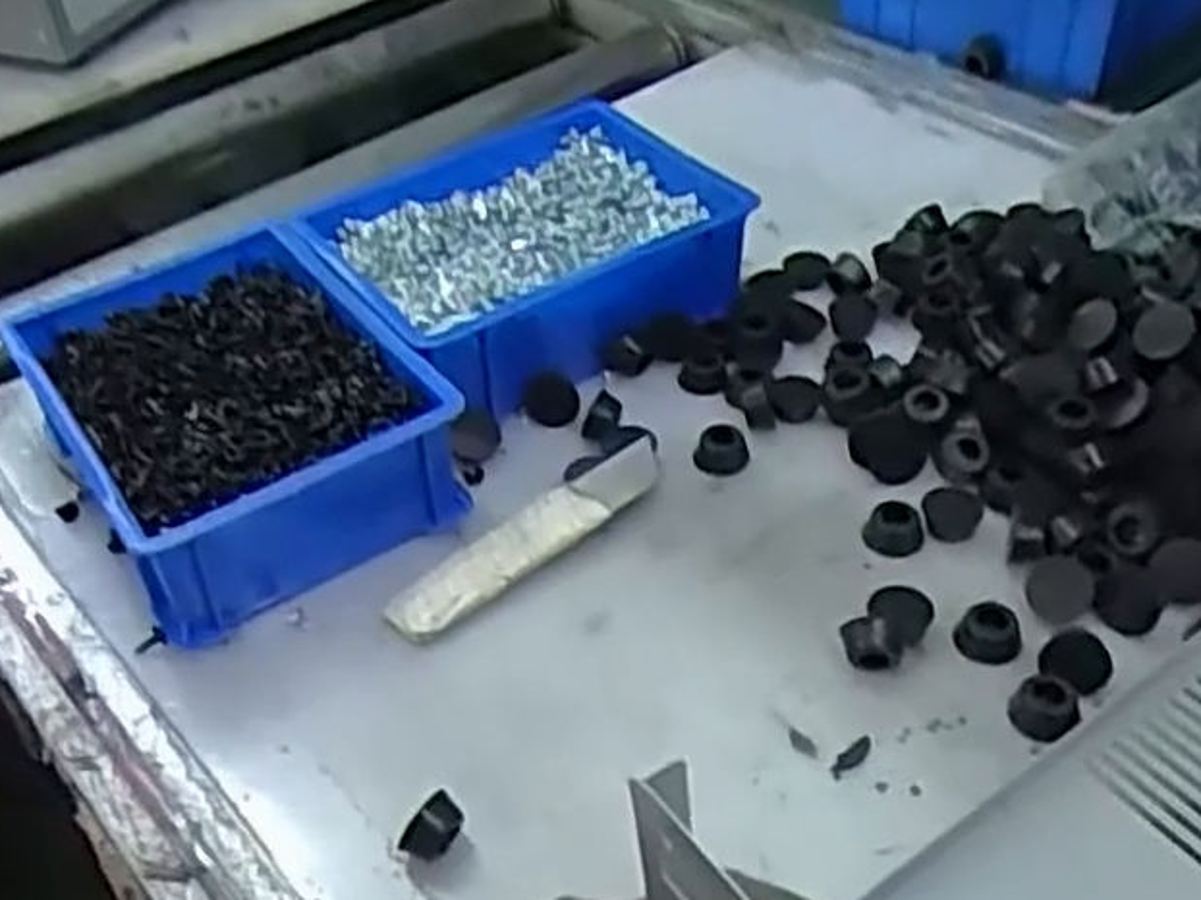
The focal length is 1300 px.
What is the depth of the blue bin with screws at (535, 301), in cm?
67.8
